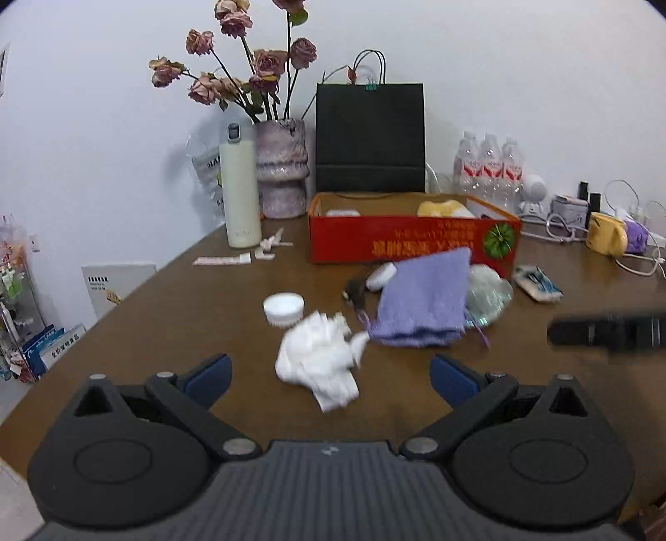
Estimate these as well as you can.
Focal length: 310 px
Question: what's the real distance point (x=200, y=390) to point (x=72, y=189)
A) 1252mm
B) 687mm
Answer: A) 1252mm

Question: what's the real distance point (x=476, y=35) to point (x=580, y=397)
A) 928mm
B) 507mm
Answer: A) 928mm

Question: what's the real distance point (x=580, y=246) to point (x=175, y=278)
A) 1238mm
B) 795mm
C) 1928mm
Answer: B) 795mm

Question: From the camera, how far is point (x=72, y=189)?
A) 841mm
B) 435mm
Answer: A) 841mm

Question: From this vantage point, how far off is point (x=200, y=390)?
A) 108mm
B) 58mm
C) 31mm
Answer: A) 108mm

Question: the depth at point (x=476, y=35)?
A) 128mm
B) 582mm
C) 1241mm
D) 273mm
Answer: B) 582mm

